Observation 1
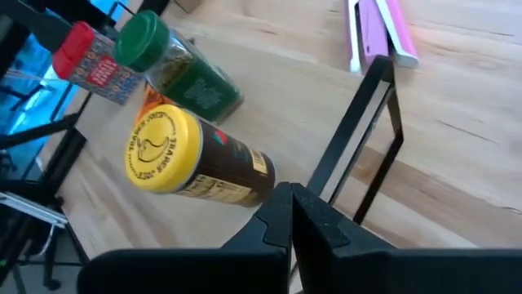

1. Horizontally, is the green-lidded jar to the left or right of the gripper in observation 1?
left
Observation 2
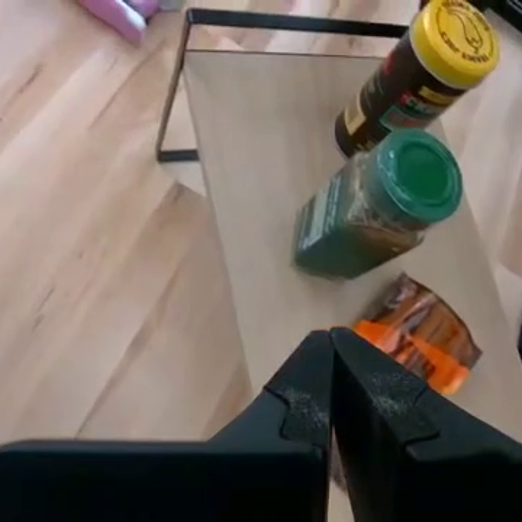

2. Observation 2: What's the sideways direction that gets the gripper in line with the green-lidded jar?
right
